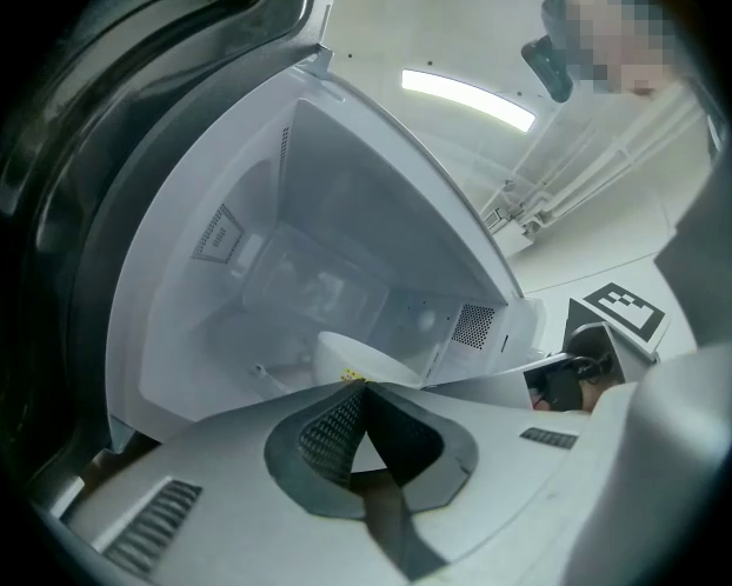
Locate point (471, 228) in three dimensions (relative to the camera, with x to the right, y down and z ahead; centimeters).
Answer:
(8.7, -5.3, 13.1)

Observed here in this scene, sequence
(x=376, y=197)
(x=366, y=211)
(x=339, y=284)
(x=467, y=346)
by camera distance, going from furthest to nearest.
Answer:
(x=339, y=284)
(x=467, y=346)
(x=366, y=211)
(x=376, y=197)

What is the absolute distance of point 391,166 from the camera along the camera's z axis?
0.09 m

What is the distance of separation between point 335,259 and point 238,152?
291mm

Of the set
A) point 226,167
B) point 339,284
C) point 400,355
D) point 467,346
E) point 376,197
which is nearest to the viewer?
point 226,167

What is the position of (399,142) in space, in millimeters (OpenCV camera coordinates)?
(21, -94, 91)

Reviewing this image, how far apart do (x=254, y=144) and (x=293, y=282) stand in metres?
0.28

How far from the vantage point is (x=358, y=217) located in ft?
0.58

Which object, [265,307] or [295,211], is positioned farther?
[265,307]

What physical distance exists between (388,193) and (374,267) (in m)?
0.23

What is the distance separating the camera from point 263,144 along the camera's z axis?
0.07 meters

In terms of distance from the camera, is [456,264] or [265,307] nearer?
[456,264]

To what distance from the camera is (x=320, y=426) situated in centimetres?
6.3

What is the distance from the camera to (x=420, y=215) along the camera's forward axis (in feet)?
0.41

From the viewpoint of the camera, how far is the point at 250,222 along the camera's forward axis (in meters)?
0.20

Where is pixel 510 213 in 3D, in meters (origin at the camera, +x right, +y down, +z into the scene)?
(2.110, -1.166, 2.057)

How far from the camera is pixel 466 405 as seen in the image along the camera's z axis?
2.66 inches

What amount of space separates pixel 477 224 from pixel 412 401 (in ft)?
0.48

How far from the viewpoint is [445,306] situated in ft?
0.86

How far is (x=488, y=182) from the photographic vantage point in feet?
6.79

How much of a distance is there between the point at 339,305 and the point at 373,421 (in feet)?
0.94

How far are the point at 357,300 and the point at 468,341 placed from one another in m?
0.23

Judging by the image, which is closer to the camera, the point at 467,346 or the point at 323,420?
the point at 323,420
